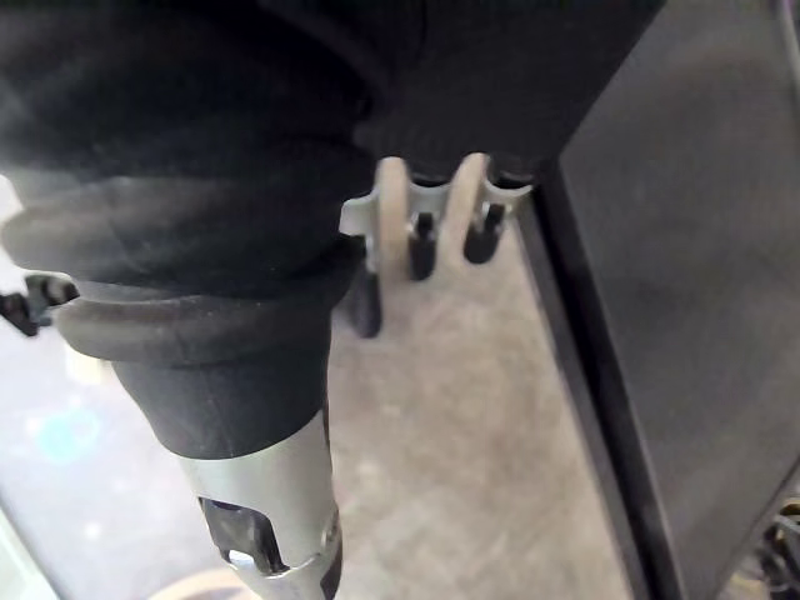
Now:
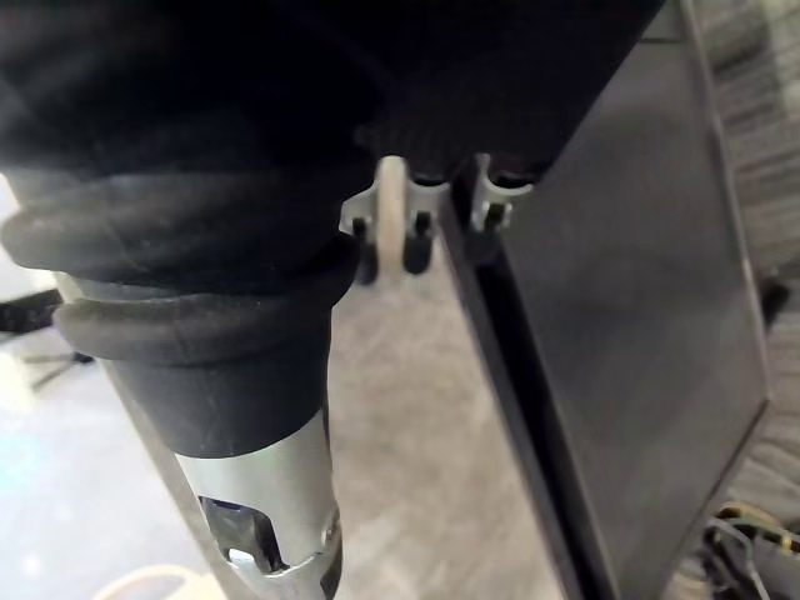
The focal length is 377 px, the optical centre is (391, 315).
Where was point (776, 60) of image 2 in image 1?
out of view
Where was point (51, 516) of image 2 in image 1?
[117, 471]
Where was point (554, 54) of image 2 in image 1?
on the gripper
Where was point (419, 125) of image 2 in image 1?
on the gripper
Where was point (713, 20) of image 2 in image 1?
out of view
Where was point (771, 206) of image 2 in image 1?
out of view
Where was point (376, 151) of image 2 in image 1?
on the gripper
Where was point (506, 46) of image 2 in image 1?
on the gripper
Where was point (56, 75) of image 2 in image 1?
on the gripper
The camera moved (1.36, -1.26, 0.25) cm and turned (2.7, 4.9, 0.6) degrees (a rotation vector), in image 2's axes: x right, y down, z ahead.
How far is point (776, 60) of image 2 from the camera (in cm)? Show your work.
In image 1: out of view, so can't triangulate
Estimated depth ≈ 41.6 cm
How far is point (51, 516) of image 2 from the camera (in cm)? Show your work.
In image 1: (117, 471)
Lens distortion: small
Without the rotation = (117, 471) rotated by (-2.7, -4.9, -0.6) degrees = (59, 508)
Shift in x = 59 - 51 = 8 px, too small to triangulate
Estimated depth ≈ 46.4 cm
